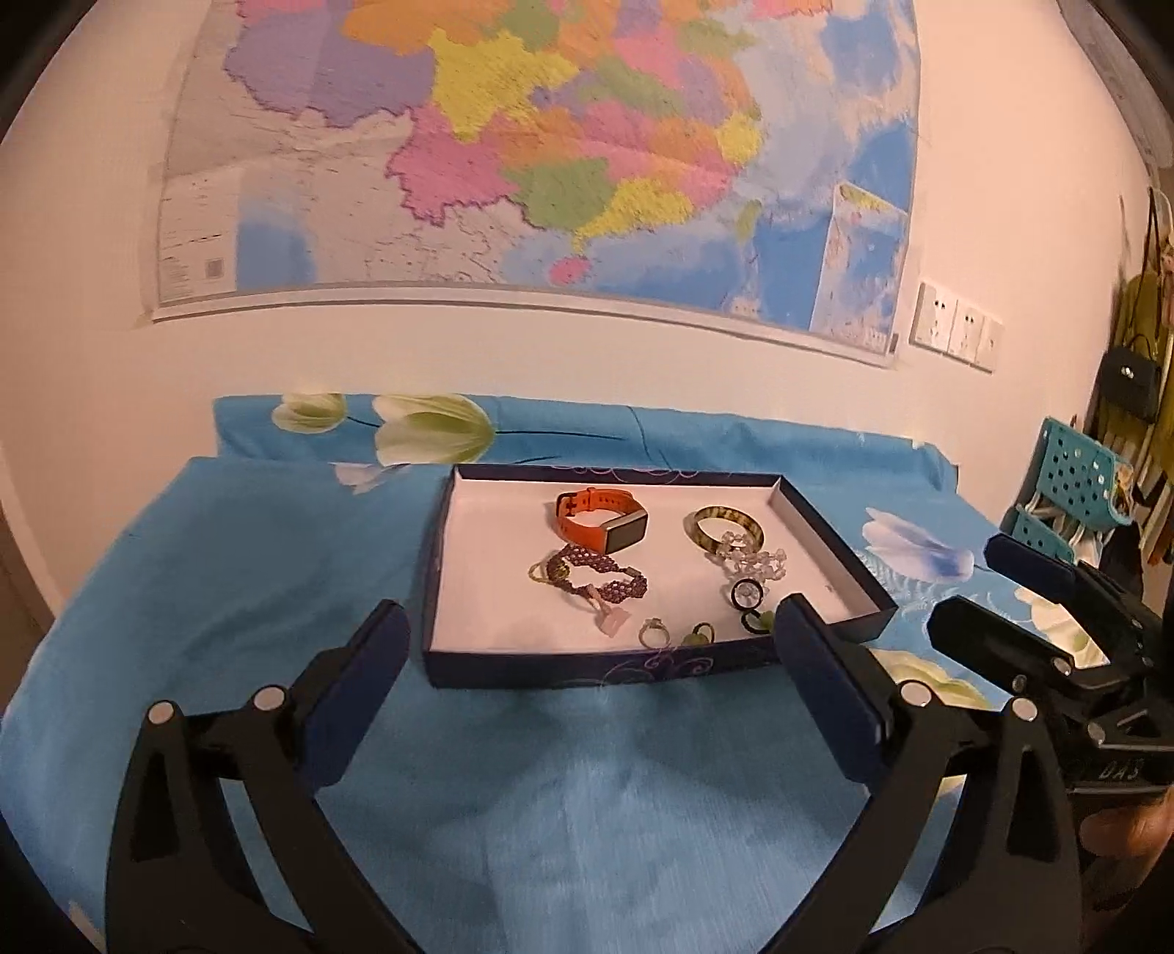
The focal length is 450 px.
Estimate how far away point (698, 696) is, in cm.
22.0
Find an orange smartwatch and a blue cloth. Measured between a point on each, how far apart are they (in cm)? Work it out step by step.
Orange smartwatch: pixel (621, 531), depth ≈ 31.4 cm
Blue cloth: pixel (674, 816), depth ≈ 15.7 cm
Offset in the image plane ≈ 11.4 cm
Depth offset = 31.4 - 15.7 = 15.7 cm
Distance = √(offset in the image plane² + depth offset²) = √(11.4² + 15.7²) = 19.4 cm
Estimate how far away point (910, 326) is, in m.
0.467
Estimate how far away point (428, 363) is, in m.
0.416
